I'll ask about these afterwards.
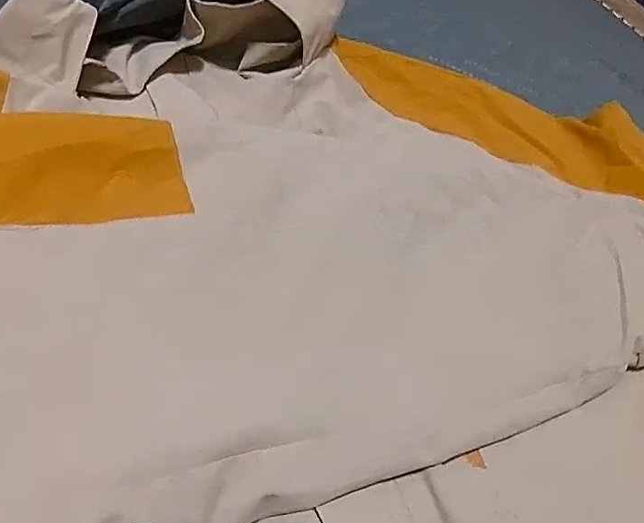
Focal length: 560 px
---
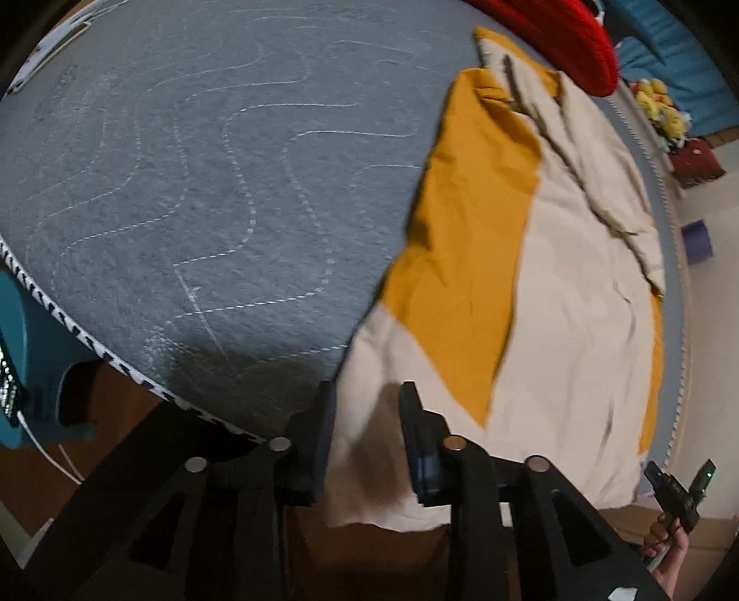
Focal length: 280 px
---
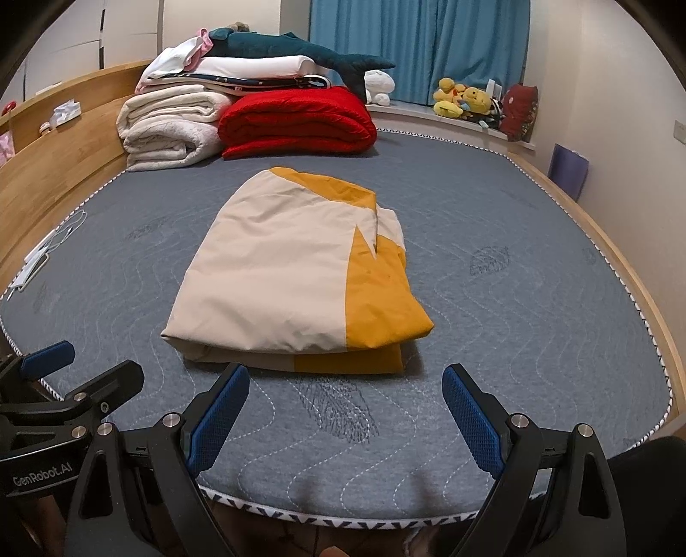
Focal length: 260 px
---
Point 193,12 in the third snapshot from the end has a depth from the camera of 0.352 m.
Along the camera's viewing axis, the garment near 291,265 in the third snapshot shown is 0.318 m out.
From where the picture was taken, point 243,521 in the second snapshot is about 0.045 m away.
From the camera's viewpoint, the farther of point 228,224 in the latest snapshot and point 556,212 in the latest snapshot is point 556,212 in the latest snapshot.
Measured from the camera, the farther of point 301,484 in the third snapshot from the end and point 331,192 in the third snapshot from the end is point 331,192 in the third snapshot from the end.
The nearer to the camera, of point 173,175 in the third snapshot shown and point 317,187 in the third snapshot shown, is point 317,187 in the third snapshot shown.
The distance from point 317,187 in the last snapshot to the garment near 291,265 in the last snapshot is 0.192 m.
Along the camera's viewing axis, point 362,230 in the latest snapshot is 0.374 m out.
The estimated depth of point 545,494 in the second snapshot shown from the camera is 0.049 m.
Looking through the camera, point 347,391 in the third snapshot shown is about 0.277 m away.
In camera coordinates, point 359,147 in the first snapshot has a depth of 0.325 m.
